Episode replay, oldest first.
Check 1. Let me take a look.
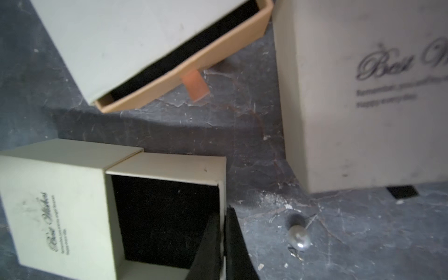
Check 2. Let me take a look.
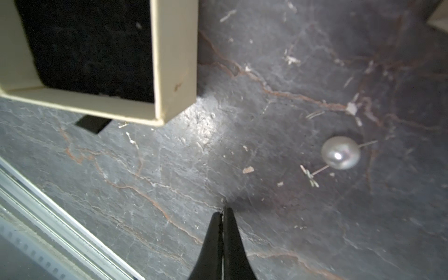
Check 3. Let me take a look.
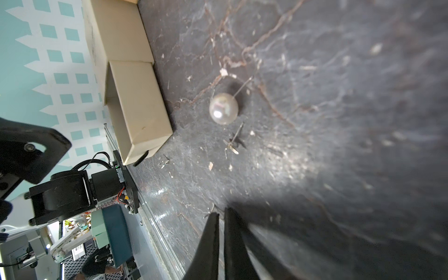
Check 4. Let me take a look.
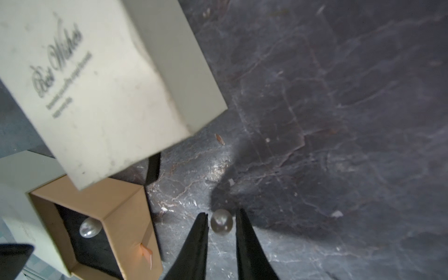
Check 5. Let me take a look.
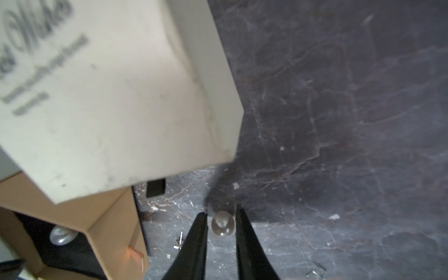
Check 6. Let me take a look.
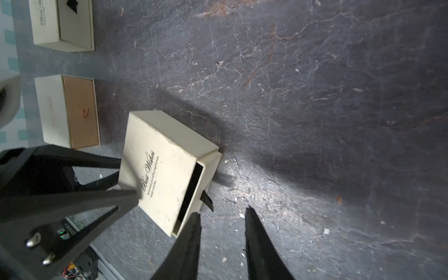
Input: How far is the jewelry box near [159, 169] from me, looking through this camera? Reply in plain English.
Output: The depth is 5.2 in.
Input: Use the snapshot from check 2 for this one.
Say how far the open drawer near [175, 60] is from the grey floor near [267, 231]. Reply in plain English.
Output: roughly 4.1 in
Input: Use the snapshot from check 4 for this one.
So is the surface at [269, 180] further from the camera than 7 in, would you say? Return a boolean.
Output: false
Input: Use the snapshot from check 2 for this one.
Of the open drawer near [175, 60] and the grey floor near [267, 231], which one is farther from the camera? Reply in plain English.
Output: The grey floor lies farther out.
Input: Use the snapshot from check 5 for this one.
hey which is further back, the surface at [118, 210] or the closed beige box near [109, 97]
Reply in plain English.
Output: My answer is the surface at [118, 210].
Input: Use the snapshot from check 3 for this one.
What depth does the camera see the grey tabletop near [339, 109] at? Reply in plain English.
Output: Close to 1.8 in.
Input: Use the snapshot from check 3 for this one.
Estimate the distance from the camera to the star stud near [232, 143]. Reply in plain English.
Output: Somewhere near 3.2 in.
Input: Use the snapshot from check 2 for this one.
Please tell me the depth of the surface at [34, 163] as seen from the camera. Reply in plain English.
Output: The surface at [34, 163] sits about 5.1 in away.
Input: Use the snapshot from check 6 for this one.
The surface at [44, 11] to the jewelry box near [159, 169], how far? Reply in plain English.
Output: About 9.3 in apart.
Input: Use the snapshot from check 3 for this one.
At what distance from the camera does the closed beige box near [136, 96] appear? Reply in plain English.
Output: That's 4.7 in.
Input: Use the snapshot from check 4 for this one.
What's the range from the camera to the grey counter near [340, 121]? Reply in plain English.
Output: Around 2.5 in.
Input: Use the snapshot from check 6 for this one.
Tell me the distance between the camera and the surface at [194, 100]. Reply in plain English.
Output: 5.9 in or so.
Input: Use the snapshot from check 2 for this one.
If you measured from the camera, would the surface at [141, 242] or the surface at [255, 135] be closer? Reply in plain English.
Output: The surface at [255, 135] is closest.
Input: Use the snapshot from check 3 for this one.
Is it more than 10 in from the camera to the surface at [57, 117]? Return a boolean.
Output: true
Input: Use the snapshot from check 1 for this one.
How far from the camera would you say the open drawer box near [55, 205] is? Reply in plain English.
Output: I'd estimate 3.6 in.
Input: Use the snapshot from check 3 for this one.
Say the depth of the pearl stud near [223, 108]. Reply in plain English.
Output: 2.7 in or so.
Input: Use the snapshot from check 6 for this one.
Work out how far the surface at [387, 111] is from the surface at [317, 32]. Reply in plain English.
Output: Somewhere around 2.4 in.
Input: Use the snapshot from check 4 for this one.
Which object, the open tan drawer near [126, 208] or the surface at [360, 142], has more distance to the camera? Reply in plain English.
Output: The more distant is the open tan drawer near [126, 208].
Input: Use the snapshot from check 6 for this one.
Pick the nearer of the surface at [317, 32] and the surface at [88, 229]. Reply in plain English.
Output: The surface at [317, 32] is closer to the camera.
